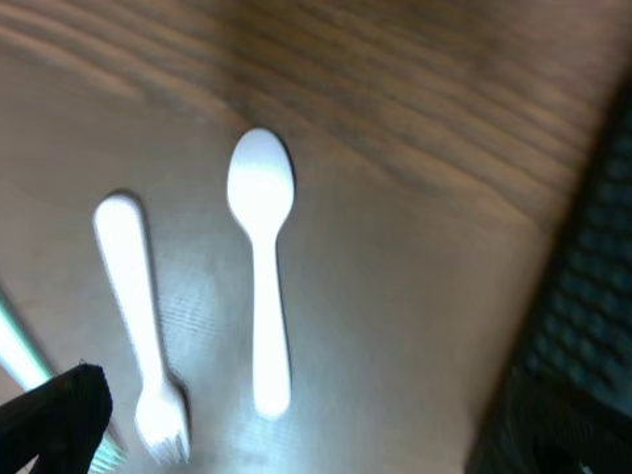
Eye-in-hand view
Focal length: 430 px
Q: The surface at [208, 370] is how far from the camera?
(A) 24.4 cm
(B) 11.7 cm
A: A
Q: How far does the camera sit from the surface at [44, 127]?
(A) 2.1 cm
(B) 4.4 cm
(C) 9.5 cm
(D) 20.6 cm
A: D
Q: please estimate depth for the surface at [36, 310]
(A) 22.6 cm
(B) 11.9 cm
(C) 42.7 cm
A: A
Q: What depth would a depth sensor at the camera report for the surface at [210, 121]?
(A) 102.0 cm
(B) 46.7 cm
(C) 21.4 cm
A: C
